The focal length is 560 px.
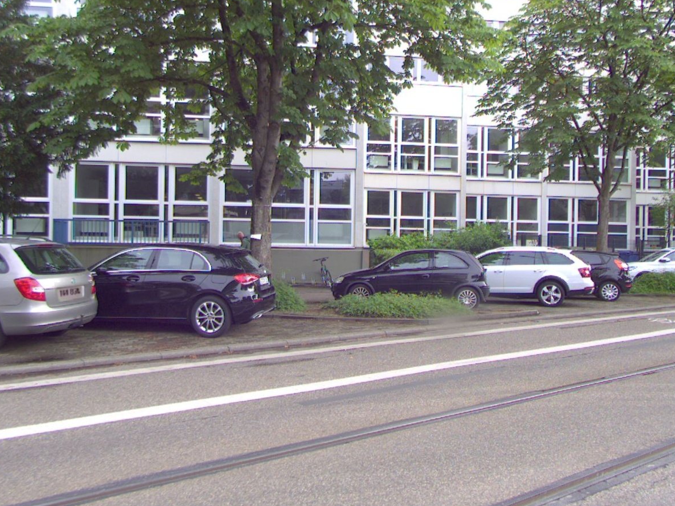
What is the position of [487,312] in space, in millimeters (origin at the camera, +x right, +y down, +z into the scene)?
(3083, 1178, 11902)

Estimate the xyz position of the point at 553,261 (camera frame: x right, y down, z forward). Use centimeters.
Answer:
(562, 22, 1512)

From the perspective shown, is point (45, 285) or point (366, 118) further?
point (366, 118)

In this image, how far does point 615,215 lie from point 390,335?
30092mm

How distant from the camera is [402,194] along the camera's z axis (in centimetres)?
3515

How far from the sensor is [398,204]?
35158 millimetres

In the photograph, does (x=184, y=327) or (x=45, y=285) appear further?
(x=184, y=327)

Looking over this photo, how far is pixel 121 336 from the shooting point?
8.41 metres

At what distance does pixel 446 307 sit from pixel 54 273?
23.9 feet

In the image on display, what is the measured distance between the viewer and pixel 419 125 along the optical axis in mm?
29653

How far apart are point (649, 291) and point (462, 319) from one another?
417 inches

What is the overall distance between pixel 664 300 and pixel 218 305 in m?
13.2

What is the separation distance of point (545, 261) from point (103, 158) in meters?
15.3

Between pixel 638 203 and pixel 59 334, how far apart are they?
38687 millimetres

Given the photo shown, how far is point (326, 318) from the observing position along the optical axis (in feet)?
35.2

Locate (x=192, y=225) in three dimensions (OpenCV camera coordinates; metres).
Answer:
(-5.52, -1.01, 21.11)

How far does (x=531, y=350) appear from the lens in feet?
26.6

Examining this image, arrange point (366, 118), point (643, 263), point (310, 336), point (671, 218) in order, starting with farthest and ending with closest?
point (671, 218) > point (643, 263) > point (366, 118) > point (310, 336)

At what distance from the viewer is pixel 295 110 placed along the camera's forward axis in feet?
35.6

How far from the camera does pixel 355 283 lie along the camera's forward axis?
44.7 ft

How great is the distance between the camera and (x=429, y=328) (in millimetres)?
10213

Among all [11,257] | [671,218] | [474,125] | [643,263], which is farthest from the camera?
[671,218]

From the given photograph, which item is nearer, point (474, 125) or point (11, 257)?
point (11, 257)
